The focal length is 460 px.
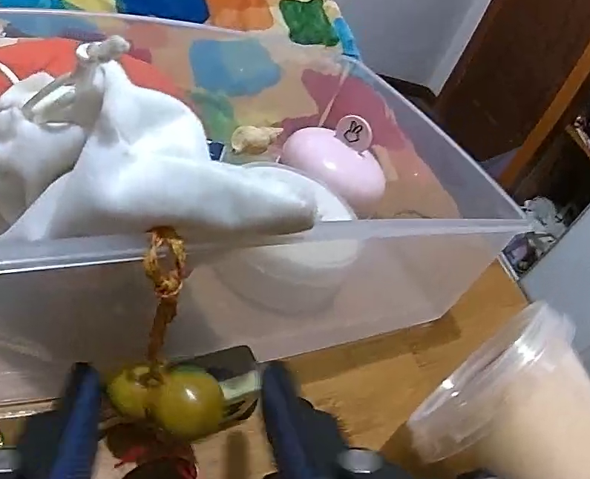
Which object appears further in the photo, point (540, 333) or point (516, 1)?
point (516, 1)

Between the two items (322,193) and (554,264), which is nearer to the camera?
(322,193)

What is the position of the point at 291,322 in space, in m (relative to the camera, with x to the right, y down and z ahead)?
(-0.001, 0.028, 0.151)

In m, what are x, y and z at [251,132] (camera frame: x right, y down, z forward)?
(-0.024, -0.063, 0.264)

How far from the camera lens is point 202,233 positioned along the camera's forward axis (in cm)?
9.1

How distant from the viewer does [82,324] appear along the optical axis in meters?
0.095

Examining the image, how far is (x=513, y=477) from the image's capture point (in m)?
0.111

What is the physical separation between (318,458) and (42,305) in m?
0.064

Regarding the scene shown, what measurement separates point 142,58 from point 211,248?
0.148 meters

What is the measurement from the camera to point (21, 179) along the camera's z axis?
0.089 m

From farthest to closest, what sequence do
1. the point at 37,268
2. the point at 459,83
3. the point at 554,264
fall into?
the point at 459,83, the point at 554,264, the point at 37,268

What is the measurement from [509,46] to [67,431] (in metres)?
2.388

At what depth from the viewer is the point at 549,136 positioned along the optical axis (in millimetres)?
1264

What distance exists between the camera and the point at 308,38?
26.79 inches

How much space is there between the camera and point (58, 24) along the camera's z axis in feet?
0.552

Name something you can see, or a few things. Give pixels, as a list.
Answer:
- braided cord (162, 291)
- clear plastic box (49, 298)

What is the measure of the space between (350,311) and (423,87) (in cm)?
254.0

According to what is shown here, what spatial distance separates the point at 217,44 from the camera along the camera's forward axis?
0.223m
